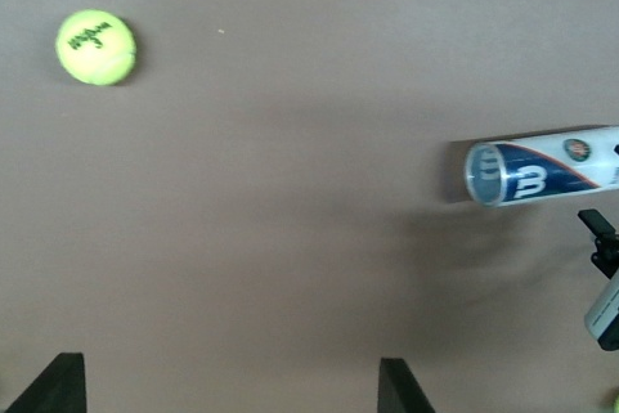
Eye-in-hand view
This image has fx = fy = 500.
Compared with the jaws, the tennis ball located at (95,43) is off to the left.
In the eye-in-hand camera, the up/down gap between the gripper's aim and the tennis ball located at (95,43) is 17.5 cm up.
Along where the gripper points, the separation between its tips and the tennis ball located at (95,43) is 29.7 cm.
